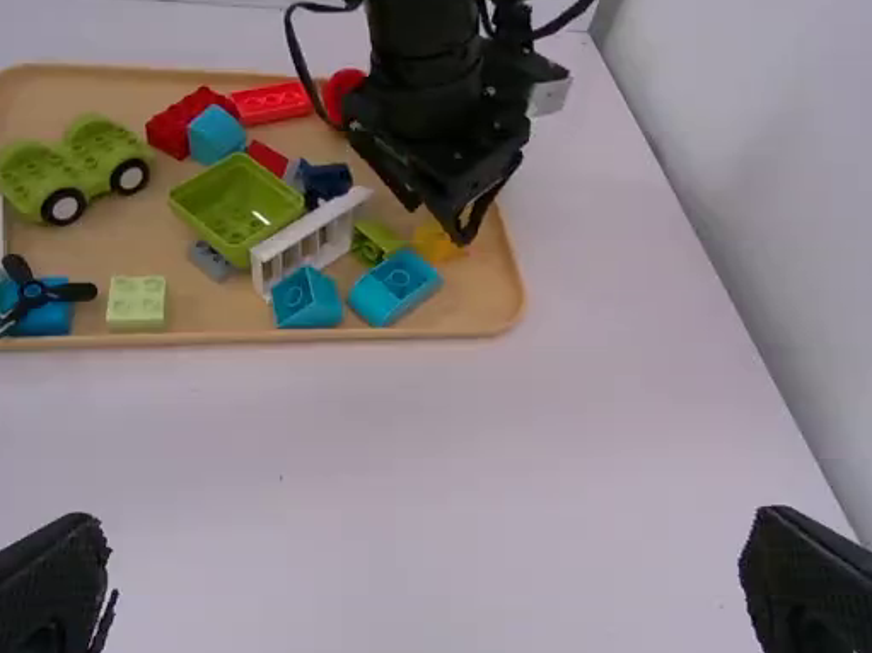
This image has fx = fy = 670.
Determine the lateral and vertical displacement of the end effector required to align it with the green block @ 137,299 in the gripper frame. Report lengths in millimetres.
173 mm left, 98 mm down.

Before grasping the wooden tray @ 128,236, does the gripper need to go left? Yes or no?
Yes.

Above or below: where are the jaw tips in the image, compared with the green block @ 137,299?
Below.

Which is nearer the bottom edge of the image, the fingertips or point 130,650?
Point 130,650.

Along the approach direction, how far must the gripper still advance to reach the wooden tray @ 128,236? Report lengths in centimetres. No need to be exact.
35 cm.

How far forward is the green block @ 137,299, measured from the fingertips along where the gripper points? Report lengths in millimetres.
287 mm.

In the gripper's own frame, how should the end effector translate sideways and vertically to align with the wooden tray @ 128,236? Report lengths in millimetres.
202 mm left, 82 mm down.

